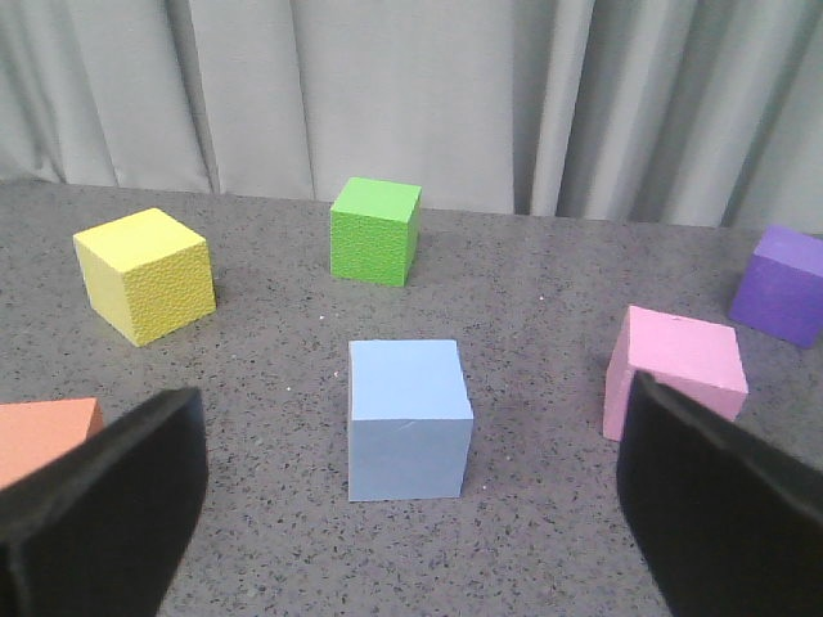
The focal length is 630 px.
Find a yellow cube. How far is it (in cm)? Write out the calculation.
Location: (144, 264)
Edges: (89, 295), (209, 255)
Size in the image = sqrt((209 - 89)**2 + (295 - 255)**2) = 126 px
Actual size ~ 8.7 cm
Depth = focal length * actual size / size in the image = 630 * 8.7 / 126 = 43.5 cm
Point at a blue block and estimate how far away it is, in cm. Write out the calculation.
Location: (409, 408)
Edges: (410, 341), (410, 498)
Size in the image = 498 - 341 = 157 px
Actual size ~ 8.3 cm
Depth = focal length * actual size / size in the image = 630 * 8.3 / 157 = 33.3 cm
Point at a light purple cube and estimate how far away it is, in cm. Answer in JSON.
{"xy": [778, 301], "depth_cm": 46.8}
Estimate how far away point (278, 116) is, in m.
0.558
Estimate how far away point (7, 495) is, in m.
0.066
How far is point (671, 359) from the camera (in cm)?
35.6
